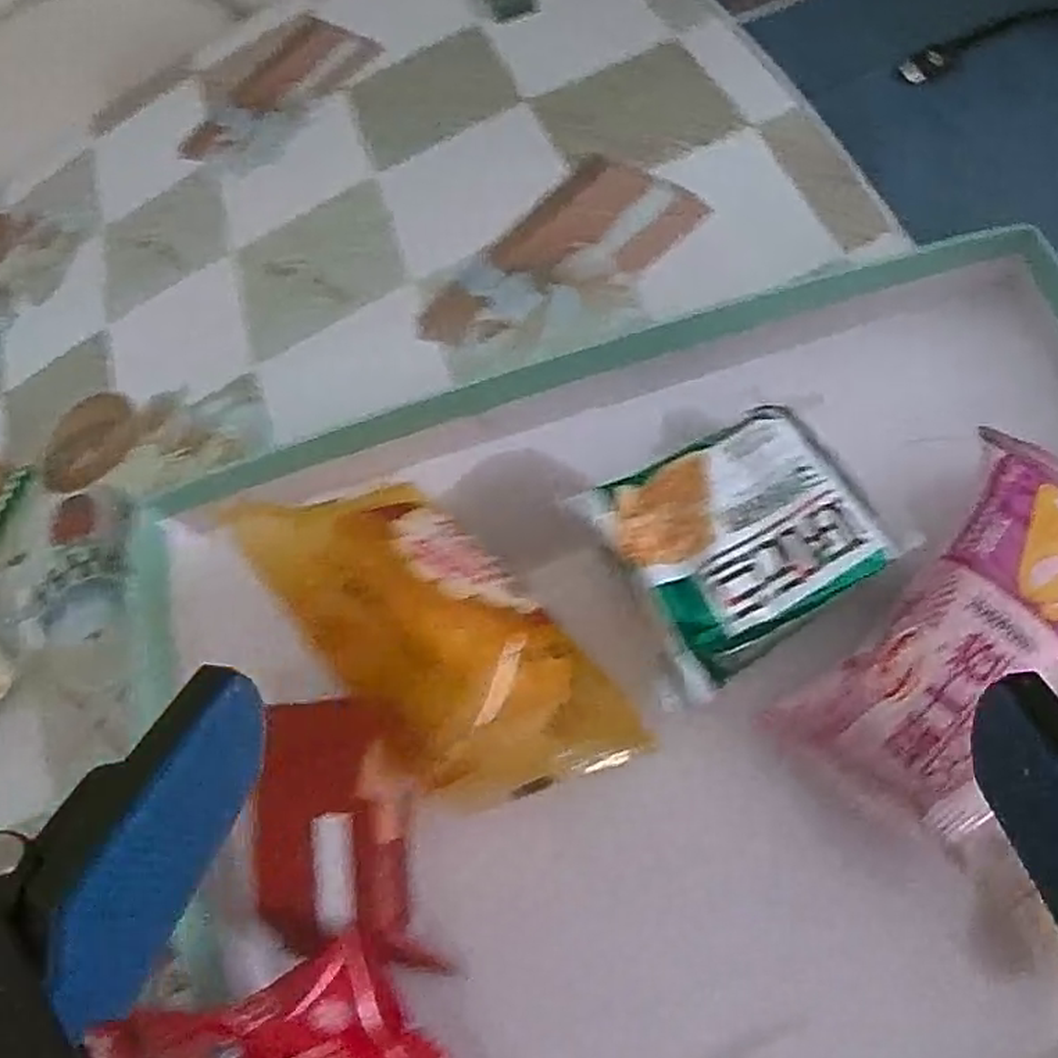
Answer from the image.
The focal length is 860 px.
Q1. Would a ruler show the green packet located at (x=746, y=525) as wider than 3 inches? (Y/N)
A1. N.

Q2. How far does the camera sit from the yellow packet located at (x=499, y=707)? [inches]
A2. About 7.5 inches.

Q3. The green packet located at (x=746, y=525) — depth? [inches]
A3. About 8.2 inches.

